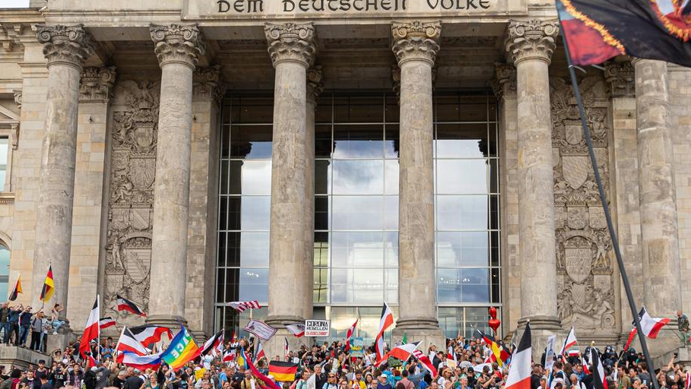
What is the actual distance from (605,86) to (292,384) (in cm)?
1861

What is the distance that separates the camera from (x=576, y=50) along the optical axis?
9574 mm

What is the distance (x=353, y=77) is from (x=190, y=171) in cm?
697

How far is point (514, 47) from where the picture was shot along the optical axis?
34.2 m

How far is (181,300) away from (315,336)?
4.77 meters

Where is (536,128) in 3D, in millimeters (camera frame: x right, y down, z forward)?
(5689, -1984, 33326)

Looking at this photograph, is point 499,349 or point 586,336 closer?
point 499,349

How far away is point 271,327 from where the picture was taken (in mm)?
30732

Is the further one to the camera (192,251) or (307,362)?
(192,251)

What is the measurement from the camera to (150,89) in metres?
38.6

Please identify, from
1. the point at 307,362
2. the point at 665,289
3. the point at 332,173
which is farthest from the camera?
the point at 332,173

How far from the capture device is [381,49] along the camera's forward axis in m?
37.3

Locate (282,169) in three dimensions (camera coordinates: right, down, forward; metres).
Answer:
(-1.87, -0.73, 33.17)

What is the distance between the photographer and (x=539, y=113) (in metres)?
33.5

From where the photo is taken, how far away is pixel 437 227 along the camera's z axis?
39139 millimetres

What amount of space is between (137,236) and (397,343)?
32.4 feet

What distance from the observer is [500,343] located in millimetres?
31935

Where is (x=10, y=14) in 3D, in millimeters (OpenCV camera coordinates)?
(-11472, -6154, 38354)

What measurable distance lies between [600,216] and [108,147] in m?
16.6

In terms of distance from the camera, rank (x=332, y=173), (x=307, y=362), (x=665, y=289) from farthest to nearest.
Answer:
(x=332, y=173)
(x=665, y=289)
(x=307, y=362)

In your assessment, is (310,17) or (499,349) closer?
(499,349)

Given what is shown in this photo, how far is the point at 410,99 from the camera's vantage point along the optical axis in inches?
1332

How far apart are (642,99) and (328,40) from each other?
33.3 feet
